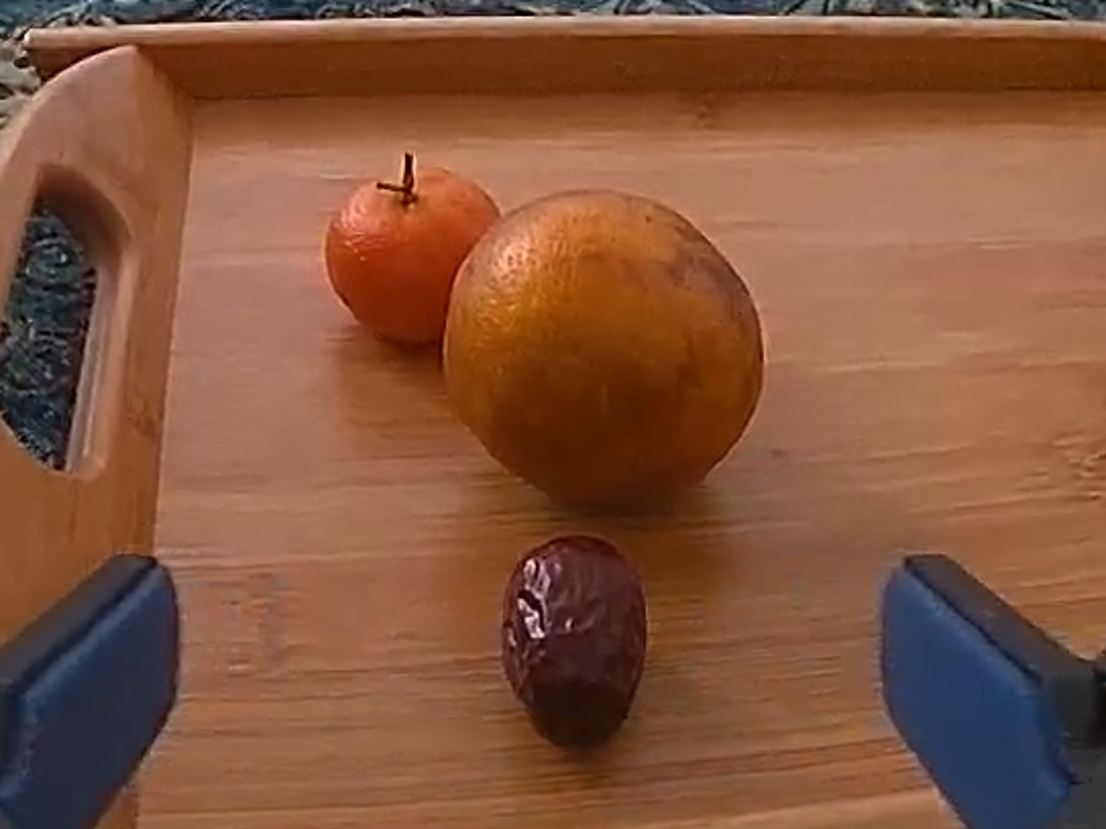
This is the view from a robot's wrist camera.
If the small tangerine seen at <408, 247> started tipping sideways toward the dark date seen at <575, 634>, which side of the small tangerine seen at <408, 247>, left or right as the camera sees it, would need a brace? right
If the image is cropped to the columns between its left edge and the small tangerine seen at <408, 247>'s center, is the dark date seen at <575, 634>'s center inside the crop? no
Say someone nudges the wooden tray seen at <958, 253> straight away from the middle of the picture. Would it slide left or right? right
